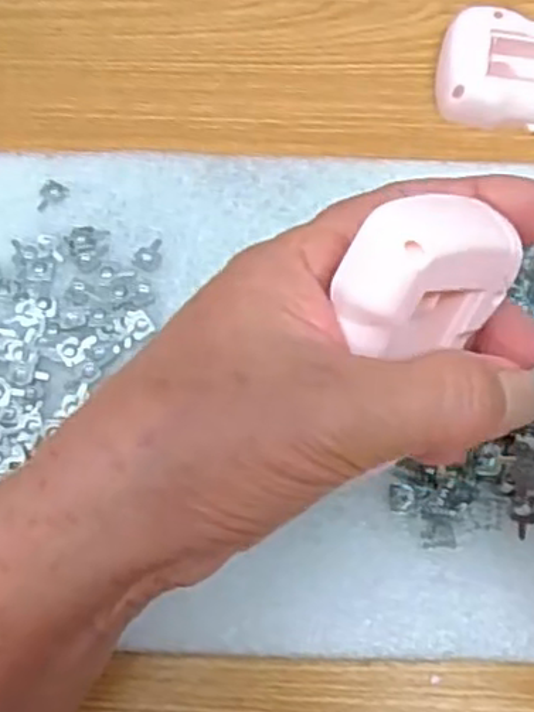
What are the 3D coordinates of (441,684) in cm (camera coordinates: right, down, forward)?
(5.6, 10.7, 28.1)

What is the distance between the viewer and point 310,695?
279 millimetres

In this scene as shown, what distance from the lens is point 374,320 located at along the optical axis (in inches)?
8.24

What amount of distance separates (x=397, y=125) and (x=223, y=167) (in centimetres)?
7.8

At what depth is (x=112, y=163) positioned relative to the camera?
1.127ft

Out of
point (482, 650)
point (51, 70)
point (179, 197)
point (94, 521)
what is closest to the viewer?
point (94, 521)

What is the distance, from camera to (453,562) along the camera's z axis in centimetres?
28.6

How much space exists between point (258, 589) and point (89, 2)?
271 millimetres

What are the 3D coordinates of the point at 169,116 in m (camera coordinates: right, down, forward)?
(-0.041, -0.101, 0.359)

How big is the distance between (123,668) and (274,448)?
0.129 meters

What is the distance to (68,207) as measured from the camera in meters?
0.336

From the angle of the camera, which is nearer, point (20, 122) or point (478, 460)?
point (478, 460)

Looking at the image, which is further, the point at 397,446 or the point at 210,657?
the point at 210,657

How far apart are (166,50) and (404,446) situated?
247mm

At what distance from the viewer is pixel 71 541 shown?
0.197m

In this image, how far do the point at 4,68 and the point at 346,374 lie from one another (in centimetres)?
25.9

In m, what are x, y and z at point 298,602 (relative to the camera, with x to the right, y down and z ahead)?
(0.010, 0.081, 0.282)

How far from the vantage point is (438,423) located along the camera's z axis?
7.81 inches

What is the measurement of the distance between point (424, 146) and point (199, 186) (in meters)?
0.096

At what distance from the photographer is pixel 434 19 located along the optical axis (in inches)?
14.98

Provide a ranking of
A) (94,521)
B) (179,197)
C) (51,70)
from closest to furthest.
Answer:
(94,521)
(179,197)
(51,70)

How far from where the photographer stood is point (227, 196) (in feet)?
1.112

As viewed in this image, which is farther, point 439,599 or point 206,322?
point 439,599
